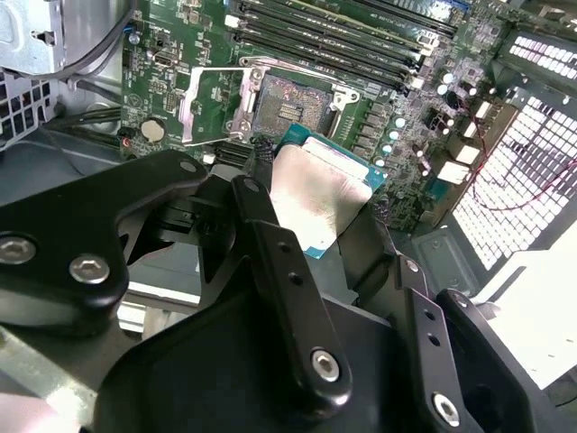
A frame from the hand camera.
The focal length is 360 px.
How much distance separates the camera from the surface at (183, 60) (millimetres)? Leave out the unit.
287
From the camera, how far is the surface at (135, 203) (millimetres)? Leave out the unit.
82
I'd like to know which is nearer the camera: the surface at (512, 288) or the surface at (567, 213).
surface at (567, 213)
